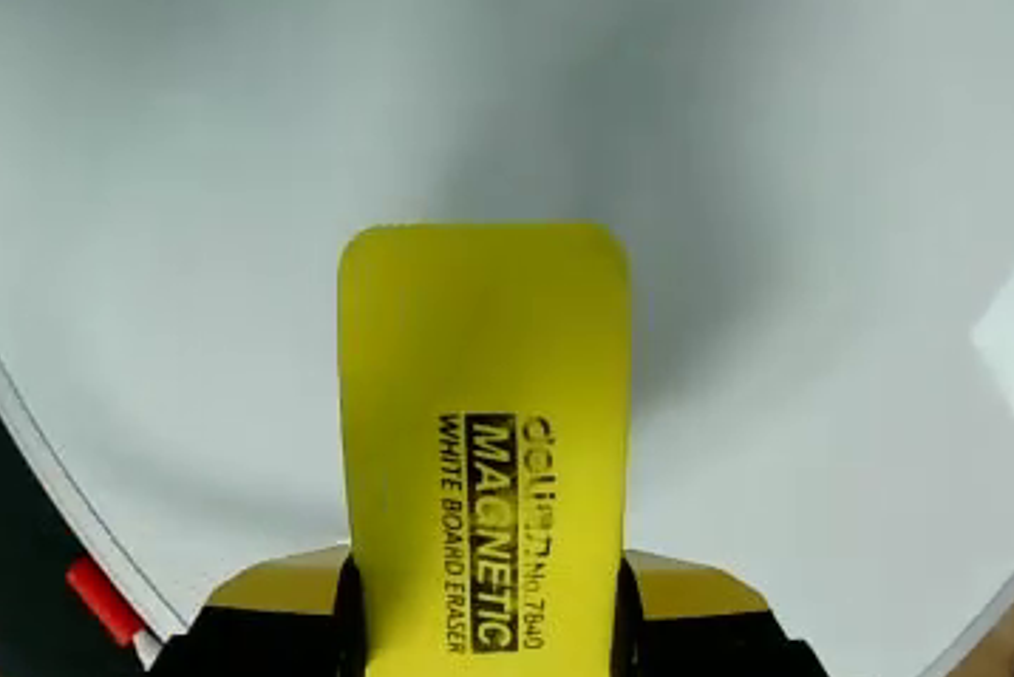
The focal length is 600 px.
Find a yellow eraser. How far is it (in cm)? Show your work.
Location: (482, 330)
Endpoints: (349, 497), (621, 497)
Span in the image = 621 − 349 = 272 px
Physical span ≈ 4.3 cm
Distance = focal length × physical span / span in the image = 600 × 4.3 / 272 = 9.5 cm
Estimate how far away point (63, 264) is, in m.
0.18
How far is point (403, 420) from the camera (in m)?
0.09
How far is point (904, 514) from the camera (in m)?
0.17
